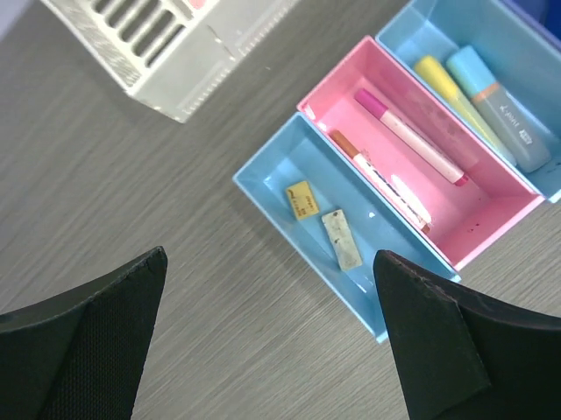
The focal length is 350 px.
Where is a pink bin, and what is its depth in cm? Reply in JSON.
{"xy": [472, 213], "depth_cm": 30.1}
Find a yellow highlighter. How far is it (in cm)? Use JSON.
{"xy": [429, 69], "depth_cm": 28.7}
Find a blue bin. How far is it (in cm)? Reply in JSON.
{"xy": [435, 28], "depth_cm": 30.4}
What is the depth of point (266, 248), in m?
0.341
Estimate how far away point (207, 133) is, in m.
0.353
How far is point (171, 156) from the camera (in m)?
0.361
